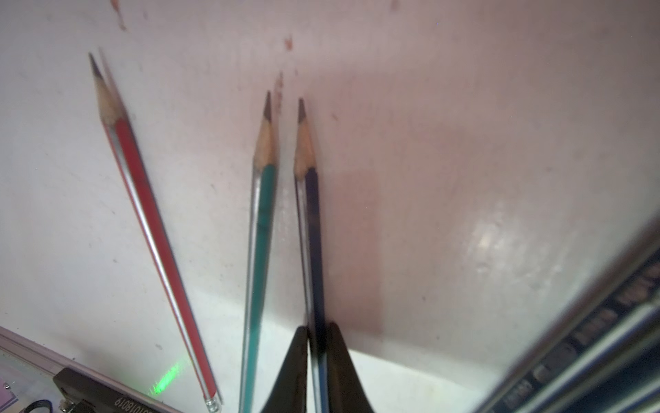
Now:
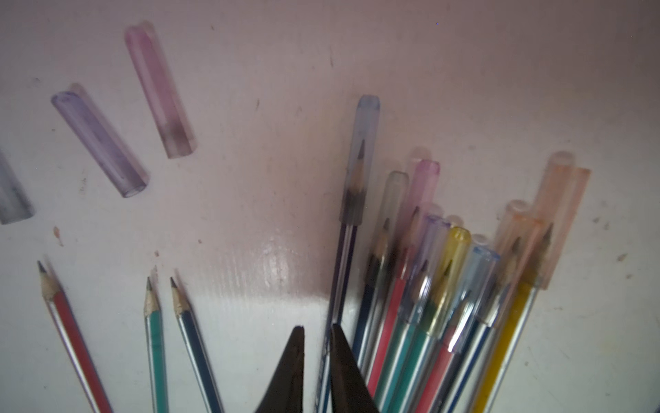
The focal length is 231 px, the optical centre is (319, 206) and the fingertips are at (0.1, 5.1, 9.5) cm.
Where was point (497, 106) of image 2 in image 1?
out of view
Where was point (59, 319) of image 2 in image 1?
[124, 162]
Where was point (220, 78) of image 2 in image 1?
out of view
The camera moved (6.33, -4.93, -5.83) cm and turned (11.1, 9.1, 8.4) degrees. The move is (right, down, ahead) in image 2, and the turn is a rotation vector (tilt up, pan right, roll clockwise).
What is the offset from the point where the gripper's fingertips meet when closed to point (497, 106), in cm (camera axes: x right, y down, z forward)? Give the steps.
Match in image 1: out of view, so can't triangulate
Estimated depth ~ 9.0 cm
Right of the camera ~ 7.0 cm
Down from the camera ~ -3.6 cm
From the fingertips = (right, down, depth) - fingertips = (7.0, -3.6, 9.0) - (0.1, 5.1, 9.5) = (6.9, -8.7, -0.5) cm
Between the fingers? no
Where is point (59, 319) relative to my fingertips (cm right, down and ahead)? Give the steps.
Match in image 1: (124, 162)
Lens distortion: small, but non-square pixels can throw off triangulation
Estimated depth ~ 13.6 cm
Right of the camera ~ -15.3 cm
Down from the camera ~ 6.3 cm
From the fingertips = (right, down, depth) - fingertips = (-15.3, 6.3, 13.6) - (0.1, 5.1, 9.5) = (-15.4, 1.2, 4.1) cm
Between the fingers? no
